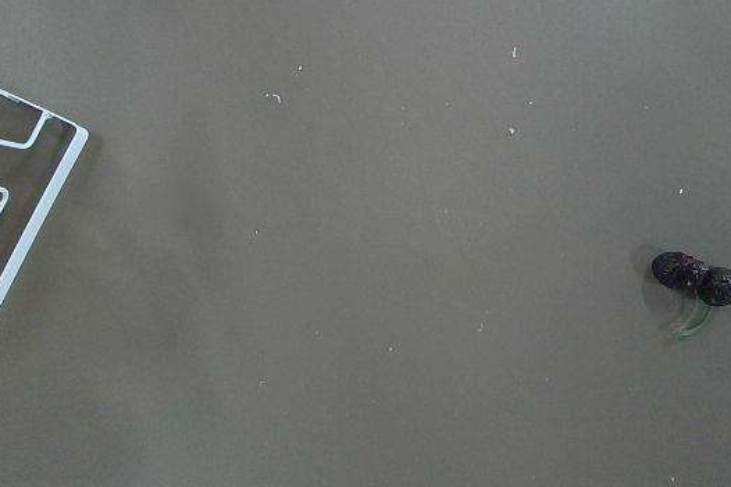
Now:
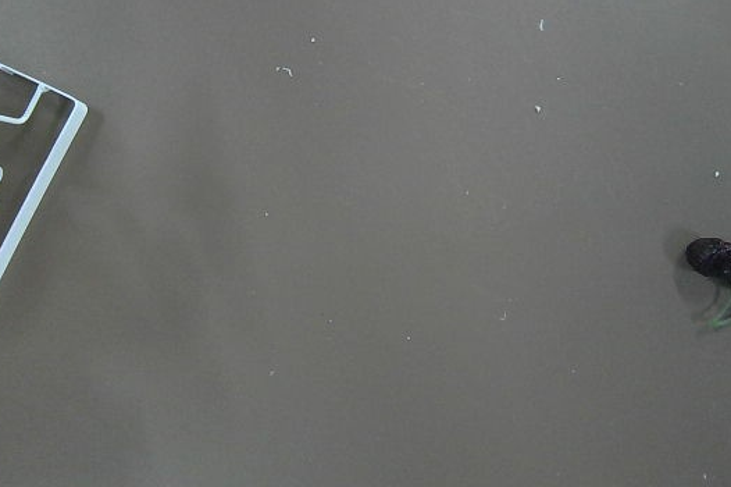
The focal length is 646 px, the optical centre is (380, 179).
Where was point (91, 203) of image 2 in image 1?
[91, 223]
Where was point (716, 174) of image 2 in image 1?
[680, 191]
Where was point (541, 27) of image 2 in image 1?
[514, 54]
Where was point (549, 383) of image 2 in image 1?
[524, 390]
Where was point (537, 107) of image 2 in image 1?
[510, 130]
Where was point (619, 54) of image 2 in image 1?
[587, 80]
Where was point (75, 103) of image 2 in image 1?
[77, 129]
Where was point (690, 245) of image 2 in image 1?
[655, 259]
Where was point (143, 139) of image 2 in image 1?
[141, 162]
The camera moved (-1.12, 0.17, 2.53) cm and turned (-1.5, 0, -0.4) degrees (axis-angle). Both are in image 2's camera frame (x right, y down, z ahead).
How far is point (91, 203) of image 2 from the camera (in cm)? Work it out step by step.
Match in image 1: (91, 223)
Lens distortion: small
Corrected for the turn = (91, 223) rotated by (1.5, 0, 0.4) degrees = (91, 204)
Parallax in y = 204 - 203 = 1 px, too small to triangulate
Depth ~ 39.7 cm
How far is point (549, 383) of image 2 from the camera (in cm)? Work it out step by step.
Match in image 1: (524, 390)
Lens distortion: small
Corrected for the turn = (524, 390) rotated by (1.5, 0, 0.4) degrees = (521, 372)
Parallax in x = 521 - 549 = -28 px
Pixels from centre = 521 - 380 = 141 px
Depth = (focal length * move right - pixels from centre * move ahead) / parallax = (646 * (-1.12) - 141 * 2.53) / (-28) = (-723.52 - 356.73) / (-28) = -1080.25 / (-28) = 38.6 cm
